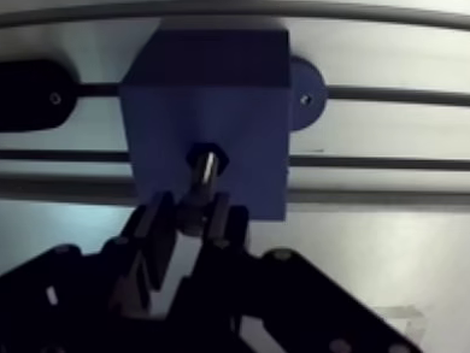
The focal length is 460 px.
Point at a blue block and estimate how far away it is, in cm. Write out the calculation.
Location: (206, 92)
Endpoints: (124, 125), (289, 125)
Apparent size = 289 − 124 = 165 px
Real size ≈ 7.3 cm
Distance = focal length × real size ÷ apparent size = 460 × 7.3 ÷ 165 = 20.4 cm
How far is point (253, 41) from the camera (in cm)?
22.9
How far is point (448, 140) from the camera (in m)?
0.284
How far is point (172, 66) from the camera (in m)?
0.204
